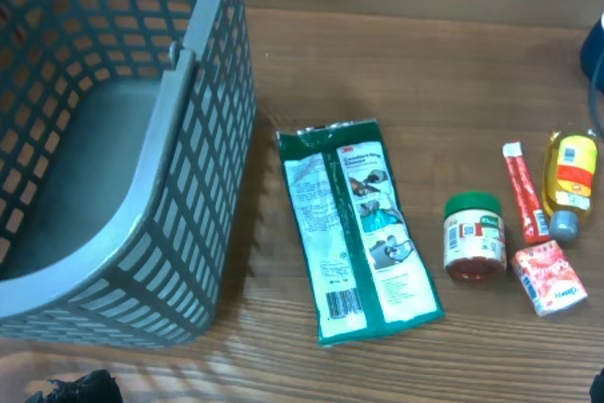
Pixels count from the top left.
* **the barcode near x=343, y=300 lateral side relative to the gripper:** Left.
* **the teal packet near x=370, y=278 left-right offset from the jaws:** Right: 0.4 centimetres.
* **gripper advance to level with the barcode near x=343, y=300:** 32.6 centimetres.
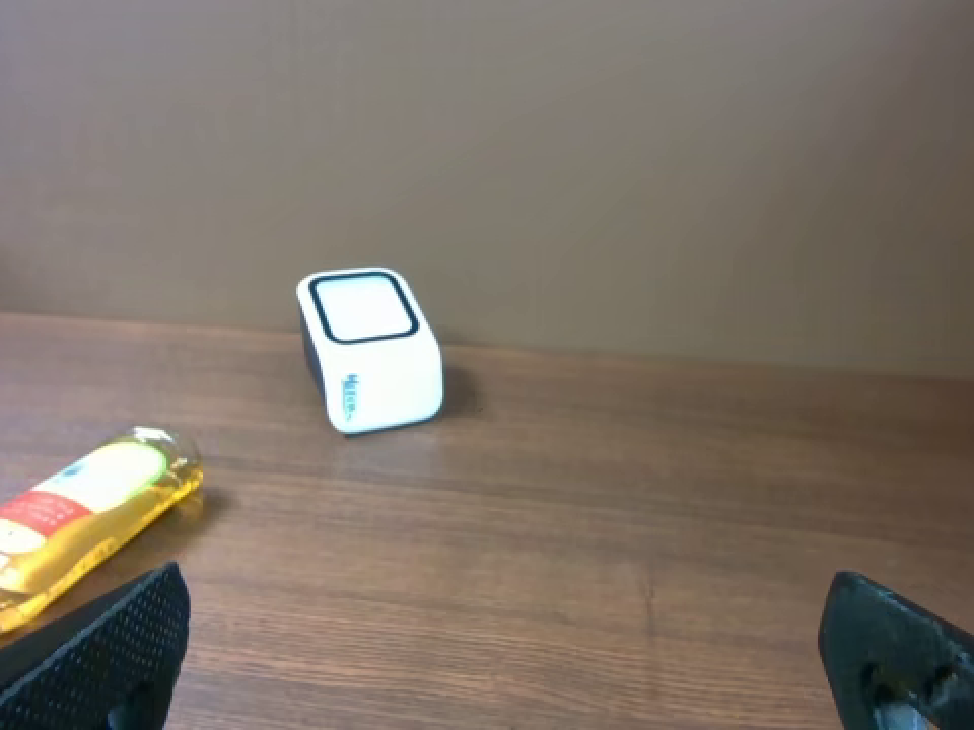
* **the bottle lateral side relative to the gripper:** Left.
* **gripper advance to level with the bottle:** 16.2 centimetres.
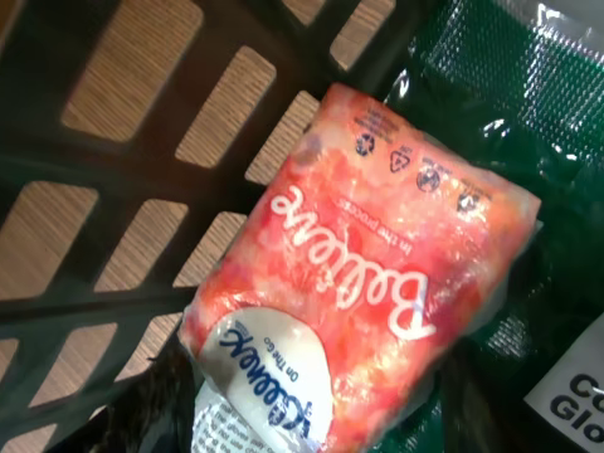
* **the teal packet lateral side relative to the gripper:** Right.
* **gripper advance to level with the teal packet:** 3.3 centimetres.
